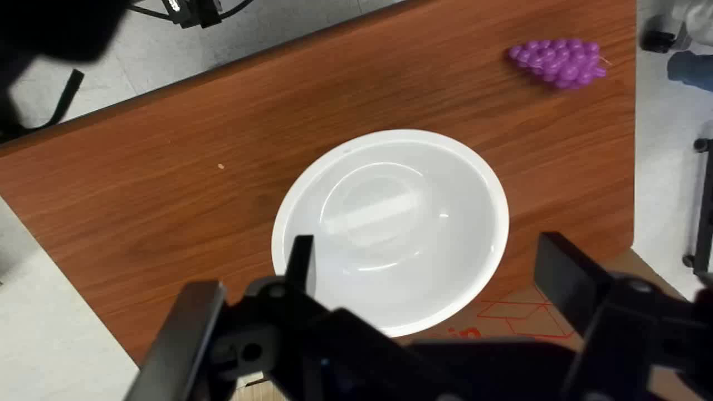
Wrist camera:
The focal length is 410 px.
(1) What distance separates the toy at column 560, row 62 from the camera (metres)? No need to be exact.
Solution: Around 0.36 metres.
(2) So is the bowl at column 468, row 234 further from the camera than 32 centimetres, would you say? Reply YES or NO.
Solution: YES
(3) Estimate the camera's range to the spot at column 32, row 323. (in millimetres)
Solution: It's 1378 millimetres away.
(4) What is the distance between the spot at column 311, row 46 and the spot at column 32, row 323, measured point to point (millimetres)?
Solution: They're about 1564 millimetres apart.
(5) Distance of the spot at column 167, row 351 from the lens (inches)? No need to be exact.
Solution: Its depth is about 4 inches.
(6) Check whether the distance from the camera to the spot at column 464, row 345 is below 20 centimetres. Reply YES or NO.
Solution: YES
